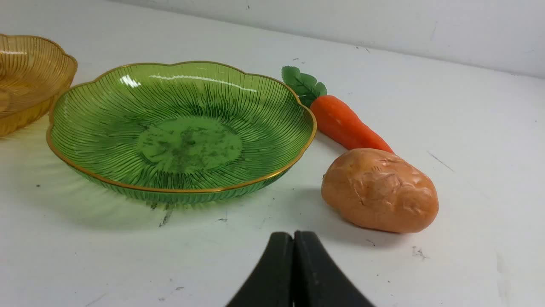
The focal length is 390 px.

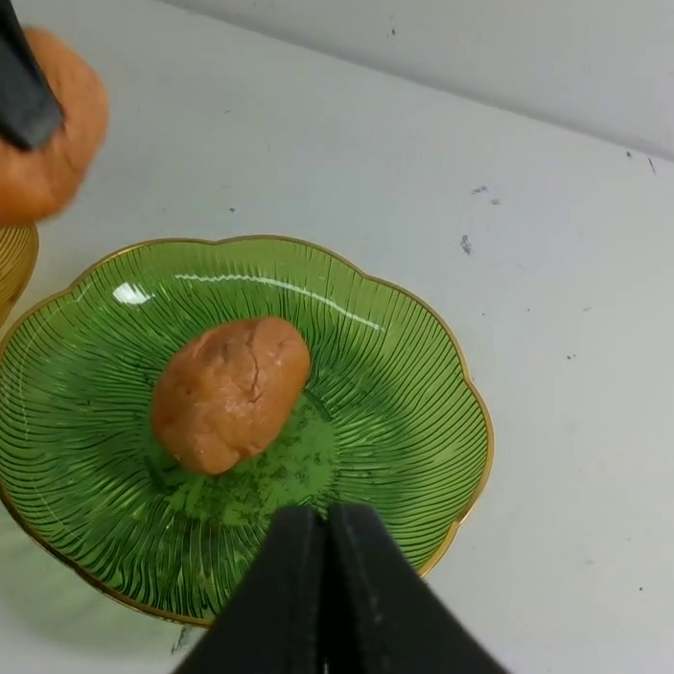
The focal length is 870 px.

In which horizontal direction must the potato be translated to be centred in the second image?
right

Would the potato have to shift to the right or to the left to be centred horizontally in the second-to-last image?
left

